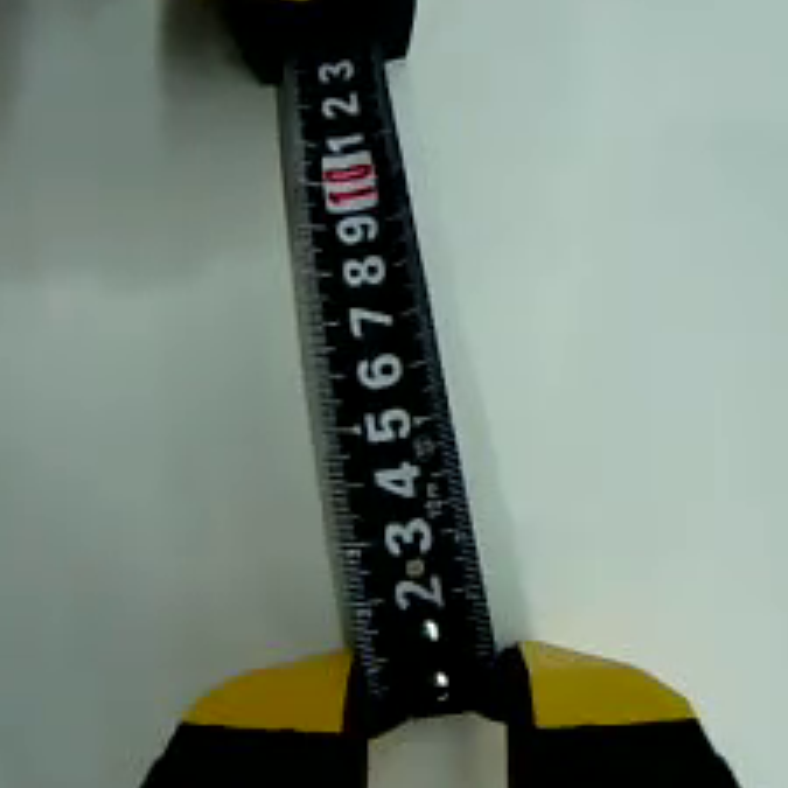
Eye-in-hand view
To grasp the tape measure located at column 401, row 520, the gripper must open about 2.3 cm.
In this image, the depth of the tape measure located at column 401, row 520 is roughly 11.9 cm.
